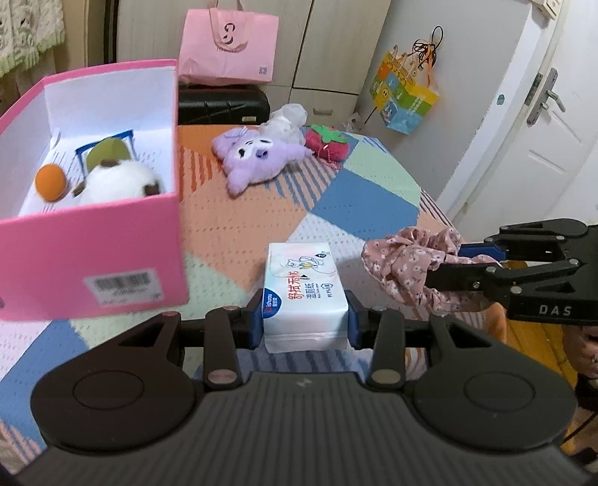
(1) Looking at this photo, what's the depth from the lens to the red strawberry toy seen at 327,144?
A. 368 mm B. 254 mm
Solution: A. 368 mm
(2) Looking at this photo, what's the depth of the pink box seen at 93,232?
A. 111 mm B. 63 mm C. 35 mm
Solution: A. 111 mm
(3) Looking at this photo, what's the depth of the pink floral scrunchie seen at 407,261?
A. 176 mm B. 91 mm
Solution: A. 176 mm
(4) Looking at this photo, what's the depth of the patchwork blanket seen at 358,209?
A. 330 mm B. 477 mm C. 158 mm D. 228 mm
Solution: A. 330 mm
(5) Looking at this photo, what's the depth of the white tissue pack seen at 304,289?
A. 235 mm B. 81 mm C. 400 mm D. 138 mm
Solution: D. 138 mm
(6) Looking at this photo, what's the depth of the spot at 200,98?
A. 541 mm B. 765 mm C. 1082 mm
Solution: B. 765 mm
